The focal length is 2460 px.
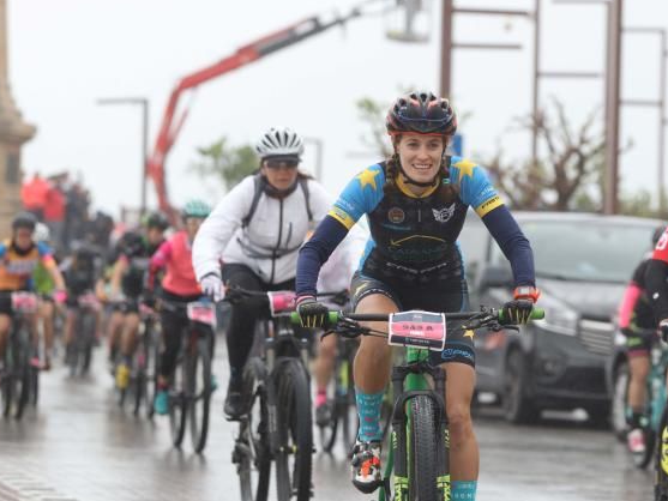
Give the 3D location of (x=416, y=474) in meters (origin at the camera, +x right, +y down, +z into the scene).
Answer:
(0.28, 0.76, 8.39)

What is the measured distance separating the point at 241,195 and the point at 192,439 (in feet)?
17.4

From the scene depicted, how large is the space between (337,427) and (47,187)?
31874 mm

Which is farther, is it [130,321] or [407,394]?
[130,321]

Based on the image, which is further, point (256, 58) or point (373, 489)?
point (256, 58)

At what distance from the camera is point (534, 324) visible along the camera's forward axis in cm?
2204

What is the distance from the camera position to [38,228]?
22.9 metres

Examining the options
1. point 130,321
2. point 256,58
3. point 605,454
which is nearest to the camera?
point 605,454

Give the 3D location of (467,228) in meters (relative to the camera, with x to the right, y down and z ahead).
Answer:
(1.29, -0.21, 23.80)

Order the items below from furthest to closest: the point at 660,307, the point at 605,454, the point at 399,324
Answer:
the point at 605,454
the point at 660,307
the point at 399,324

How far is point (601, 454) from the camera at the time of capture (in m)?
19.7

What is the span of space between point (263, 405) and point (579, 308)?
9940mm

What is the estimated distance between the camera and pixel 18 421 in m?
21.3

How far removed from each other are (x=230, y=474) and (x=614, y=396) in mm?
5783

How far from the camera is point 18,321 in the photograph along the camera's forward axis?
71.0ft

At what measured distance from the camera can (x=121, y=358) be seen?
81.3ft

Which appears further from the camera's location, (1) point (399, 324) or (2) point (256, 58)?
(2) point (256, 58)

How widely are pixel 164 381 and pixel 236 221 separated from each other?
621cm

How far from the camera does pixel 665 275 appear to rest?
1122 cm

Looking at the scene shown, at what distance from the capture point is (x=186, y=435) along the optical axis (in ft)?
67.8

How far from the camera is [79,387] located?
28.8 meters

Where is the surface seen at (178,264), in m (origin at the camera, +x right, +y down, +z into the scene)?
(-1.28, 0.11, 20.34)

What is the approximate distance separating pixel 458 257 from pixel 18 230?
1302 cm
